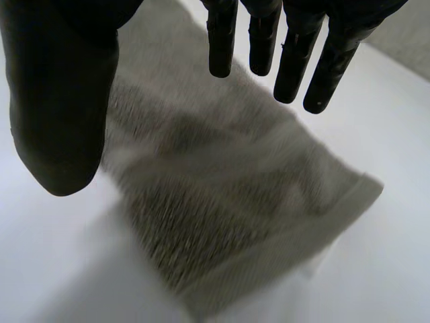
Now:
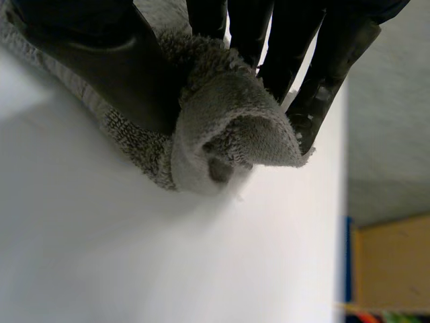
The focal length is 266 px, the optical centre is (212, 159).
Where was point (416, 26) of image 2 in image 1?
out of view
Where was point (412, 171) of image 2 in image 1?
out of view
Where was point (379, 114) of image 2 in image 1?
out of view
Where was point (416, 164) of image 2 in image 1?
out of view
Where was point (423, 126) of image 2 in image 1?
out of view
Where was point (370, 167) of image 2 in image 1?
out of view
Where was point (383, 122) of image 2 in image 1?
out of view
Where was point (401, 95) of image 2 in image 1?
out of view
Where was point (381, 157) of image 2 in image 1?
out of view
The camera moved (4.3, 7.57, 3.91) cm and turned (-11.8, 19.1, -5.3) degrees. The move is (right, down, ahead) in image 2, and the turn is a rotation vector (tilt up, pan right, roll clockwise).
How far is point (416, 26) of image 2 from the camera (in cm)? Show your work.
Same point in image 1: out of view, so can't triangulate
Estimated depth ≈ 55.3 cm
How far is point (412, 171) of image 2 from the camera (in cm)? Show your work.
Same point in image 1: out of view, so can't triangulate
Estimated depth ≈ 74.2 cm
